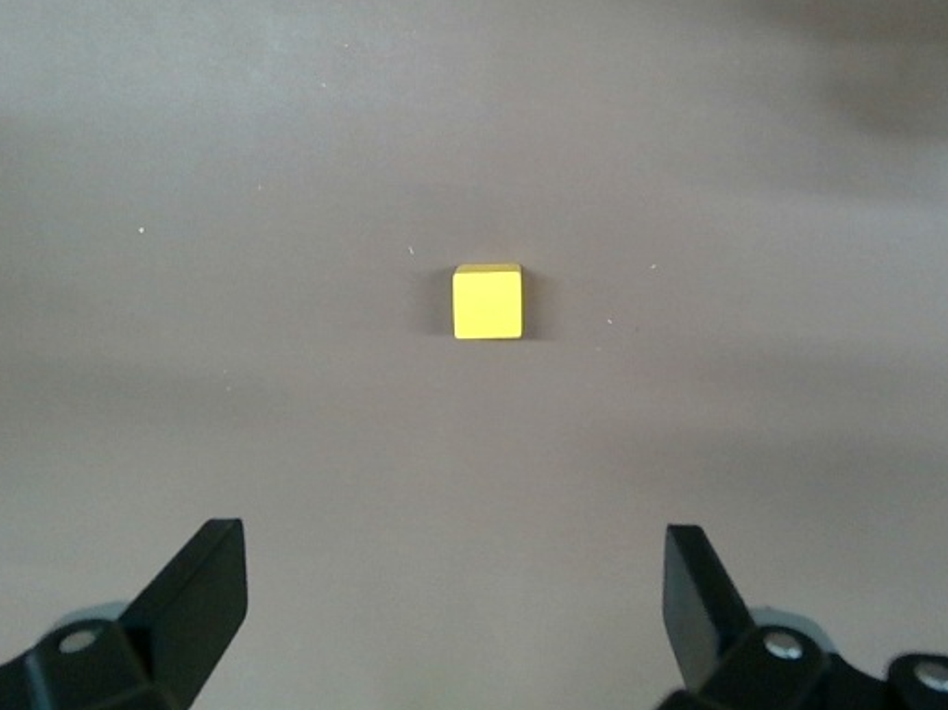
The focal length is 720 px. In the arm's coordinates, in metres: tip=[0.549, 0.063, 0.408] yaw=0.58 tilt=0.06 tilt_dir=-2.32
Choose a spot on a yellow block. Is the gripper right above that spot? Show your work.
Yellow block: pixel (486, 289)
Spot straight below the gripper: (517, 299)
Error right in the image ≈ -0.023 m
Error up in the image ≈ 0.008 m
Image right, in the arm's axes = (cos(yaw), sin(yaw)) = (cos(0.58), sin(0.58)) = (0.836, 0.548)
Image up, in the arm's axes = (-sin(yaw), cos(yaw)) = (-0.548, 0.836)
Move = error right × image right + error up × image up = -0.023 × (0.836, 0.548) + 0.008 × (-0.548, 0.836) = (-0.024, -0.006) m
Target = tip + move = (0.549, 0.063) + (-0.024, -0.006) = (0.525, 0.057) m
Length of the move = √((-0.024)² + (-0.006)²) = 0.025 m
Lined up (within 0.02 m)? 0.025 ≥ 0.02, so no
